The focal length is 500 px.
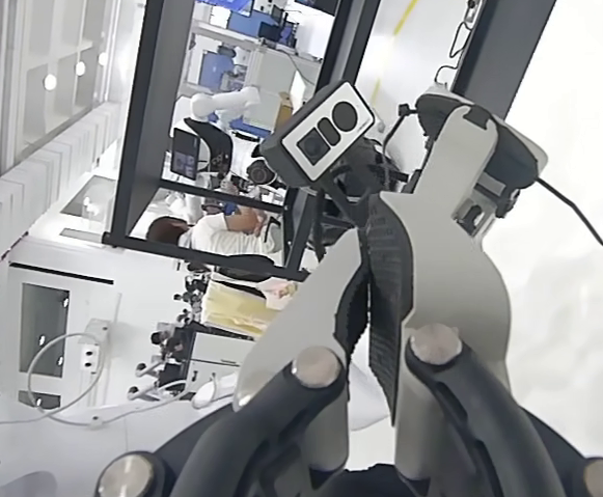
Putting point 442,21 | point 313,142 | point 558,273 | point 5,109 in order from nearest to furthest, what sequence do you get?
point 313,142 → point 558,273 → point 442,21 → point 5,109

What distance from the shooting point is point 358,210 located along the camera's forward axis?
12.76 inches

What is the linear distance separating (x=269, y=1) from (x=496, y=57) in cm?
226.0

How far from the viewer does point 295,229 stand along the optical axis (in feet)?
3.456

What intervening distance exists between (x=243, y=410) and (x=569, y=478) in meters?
0.050

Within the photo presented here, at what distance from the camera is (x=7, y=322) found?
4.696 metres

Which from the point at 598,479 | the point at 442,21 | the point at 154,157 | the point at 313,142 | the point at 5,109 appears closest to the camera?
the point at 598,479

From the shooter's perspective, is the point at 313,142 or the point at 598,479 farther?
the point at 313,142

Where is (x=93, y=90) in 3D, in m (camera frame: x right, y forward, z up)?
(-2.088, 5.243, 1.589)

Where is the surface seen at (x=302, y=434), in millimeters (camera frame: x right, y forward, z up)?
(0, 84, -29)

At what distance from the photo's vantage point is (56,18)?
15.241 feet

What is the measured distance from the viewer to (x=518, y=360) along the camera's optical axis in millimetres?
464

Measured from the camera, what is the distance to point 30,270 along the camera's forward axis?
4.508 metres

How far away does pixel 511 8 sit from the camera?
3.081 ft

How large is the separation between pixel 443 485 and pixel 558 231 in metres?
0.406

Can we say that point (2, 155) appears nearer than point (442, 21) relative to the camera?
No

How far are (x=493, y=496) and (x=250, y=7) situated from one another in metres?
3.170

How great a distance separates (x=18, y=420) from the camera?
1.584ft

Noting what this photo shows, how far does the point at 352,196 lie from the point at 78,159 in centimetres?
524.9

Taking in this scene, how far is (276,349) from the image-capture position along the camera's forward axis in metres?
0.098

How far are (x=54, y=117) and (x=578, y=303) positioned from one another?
5.438 meters

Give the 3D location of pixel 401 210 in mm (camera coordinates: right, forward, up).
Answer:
(21, 109, 8)

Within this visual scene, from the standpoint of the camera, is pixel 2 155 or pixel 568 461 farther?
pixel 2 155
